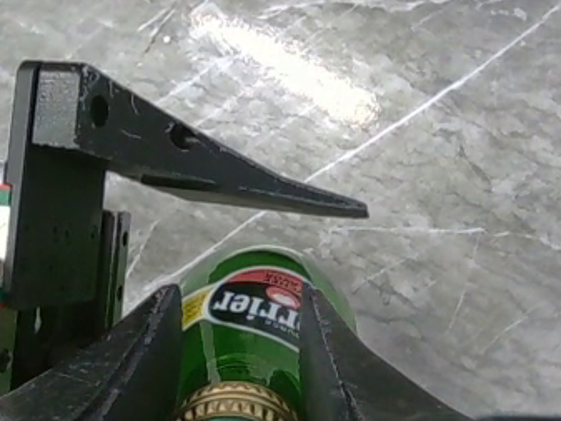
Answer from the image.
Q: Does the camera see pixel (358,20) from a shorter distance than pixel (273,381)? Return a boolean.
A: false
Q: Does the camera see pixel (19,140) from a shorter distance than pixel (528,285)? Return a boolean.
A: true
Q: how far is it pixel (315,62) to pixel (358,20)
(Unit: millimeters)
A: approximately 38 millimeters
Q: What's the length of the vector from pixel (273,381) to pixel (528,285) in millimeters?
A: approximately 312 millimeters
